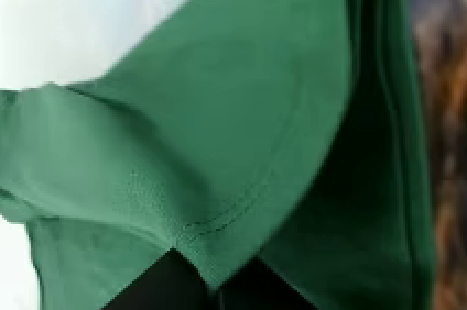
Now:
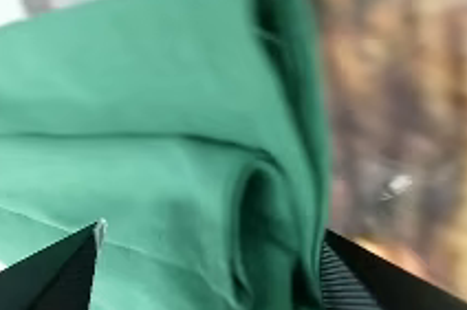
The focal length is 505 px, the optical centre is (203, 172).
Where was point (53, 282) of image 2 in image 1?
on the gripper
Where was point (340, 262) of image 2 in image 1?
on the gripper
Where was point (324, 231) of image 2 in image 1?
on the gripper
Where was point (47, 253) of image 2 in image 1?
on the gripper
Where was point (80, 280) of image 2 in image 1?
on the gripper
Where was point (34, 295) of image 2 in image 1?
on the gripper
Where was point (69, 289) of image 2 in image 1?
on the gripper
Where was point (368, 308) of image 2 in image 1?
on the gripper
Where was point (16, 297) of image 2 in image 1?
on the gripper
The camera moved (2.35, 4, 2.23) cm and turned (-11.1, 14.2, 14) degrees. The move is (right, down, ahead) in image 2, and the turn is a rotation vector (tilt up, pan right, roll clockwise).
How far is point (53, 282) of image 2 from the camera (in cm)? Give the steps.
Match in image 1: it moves with the camera, so can't triangulate
Depth by eye ≈ 14.9 cm
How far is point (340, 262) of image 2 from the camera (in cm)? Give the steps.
Match in image 1: it moves with the camera, so can't triangulate
Depth by eye ≈ 16.9 cm
